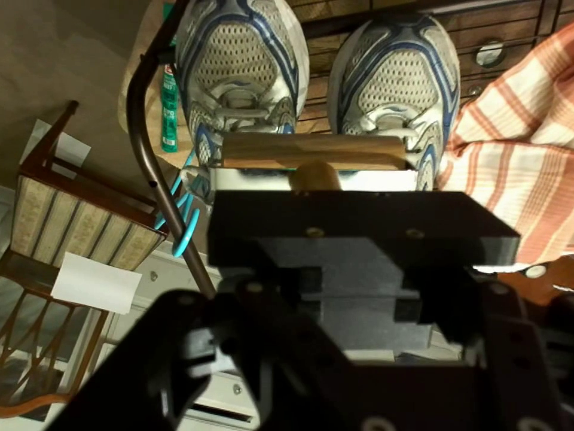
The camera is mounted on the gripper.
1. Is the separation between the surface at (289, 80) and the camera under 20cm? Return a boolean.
false
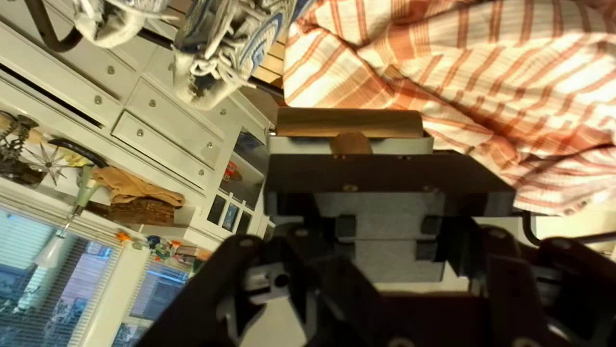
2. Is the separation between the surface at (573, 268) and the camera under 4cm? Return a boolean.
false
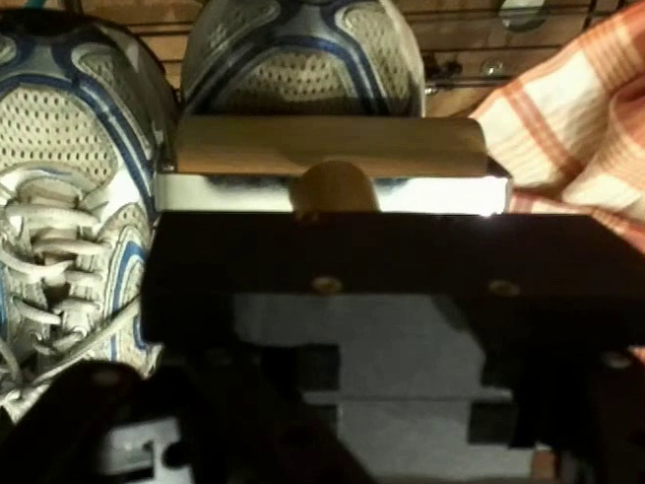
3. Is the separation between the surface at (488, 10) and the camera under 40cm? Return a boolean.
false
